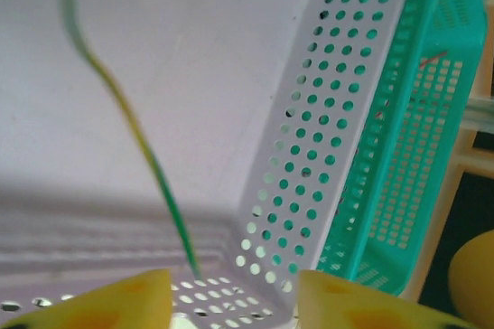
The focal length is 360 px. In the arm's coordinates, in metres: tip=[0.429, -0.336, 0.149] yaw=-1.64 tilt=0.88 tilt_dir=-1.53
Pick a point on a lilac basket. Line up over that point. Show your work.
Lilac basket: at (212, 54)
Spot straight below the gripper: (26, 163)
Offset right in the picture ≈ 0.129 m
Offset up in the picture ≈ 0.041 m
Picture right, in the arm's axes = (cos(yaw), sin(yaw)) = (cos(-1.64), sin(-1.64)) = (-0.069, -0.998)
Picture up, in the arm's axes = (-sin(yaw), cos(yaw)) = (0.998, -0.069)
Move = offset right · picture right + offset up · picture up = 0.129 · (-0.069, -0.998) + 0.041 · (0.998, -0.069) = (0.032, -0.132) m
Goal = tip + move = (0.429, -0.336) + (0.032, -0.132) = (0.461, -0.468) m
Length of the move = √(0.032² + (-0.132)²) = 0.136 m
Lined up to begin with (within 0.02 m)? 0.136 ≥ 0.02, so no
